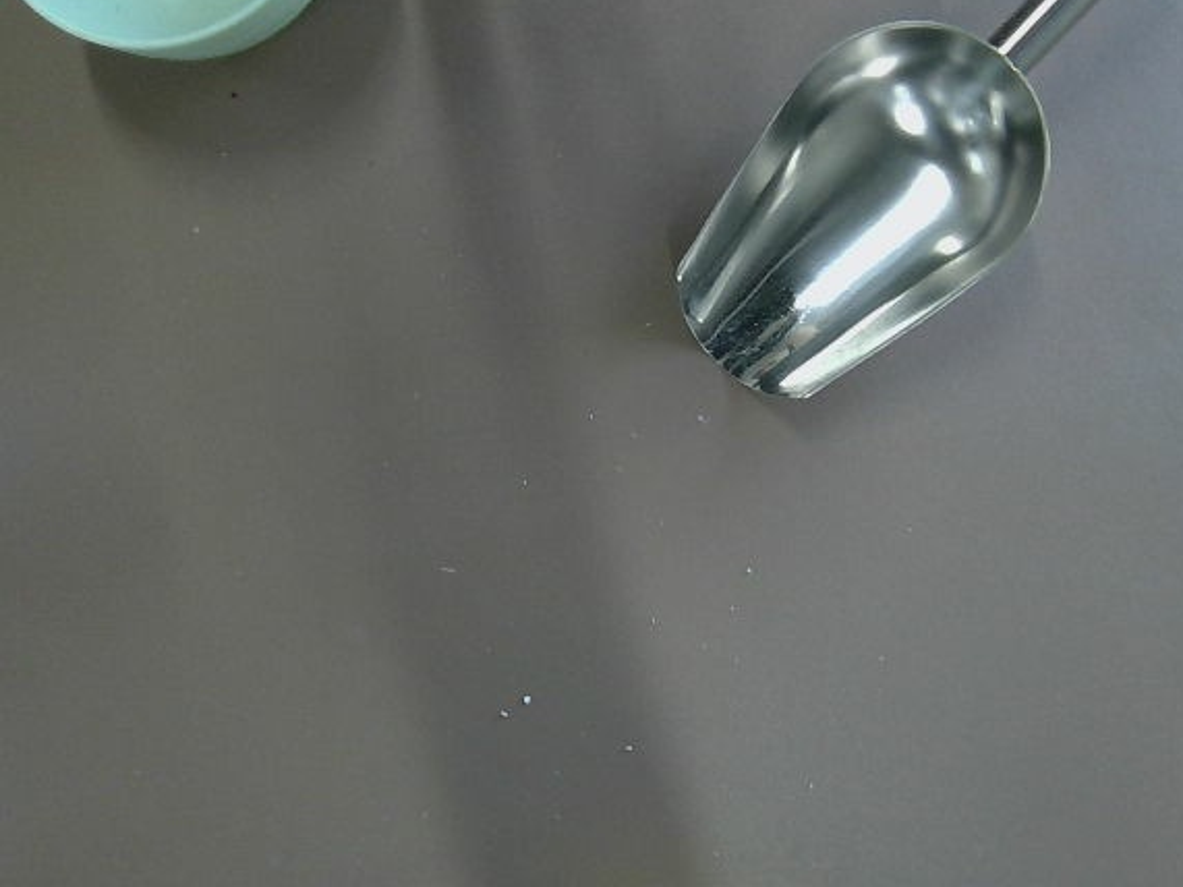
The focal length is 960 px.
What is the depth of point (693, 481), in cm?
38.1
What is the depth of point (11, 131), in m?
0.40
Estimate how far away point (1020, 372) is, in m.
0.38
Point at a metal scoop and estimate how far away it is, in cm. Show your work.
Position in the image: (896, 177)
Edge pixels: (841, 44), (1041, 189)
Span in pixels = √((1041 - 841)² + (189 - 44)²) = 247 px
Physical span ≈ 8.8 cm
Distance = focal length × physical span / span in pixels = 960 × 8.8 / 247 = 34.2 cm
